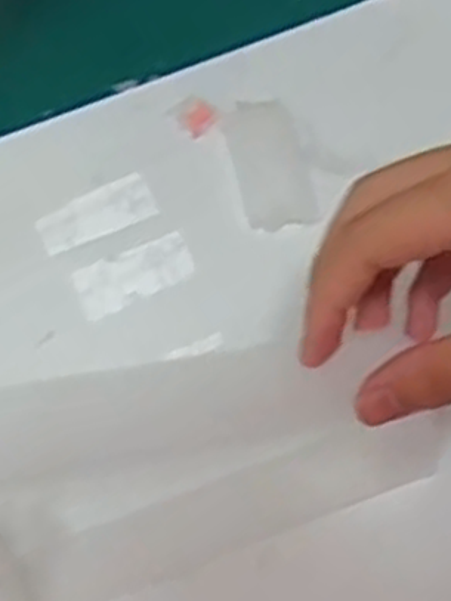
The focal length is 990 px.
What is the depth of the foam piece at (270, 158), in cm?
43.5
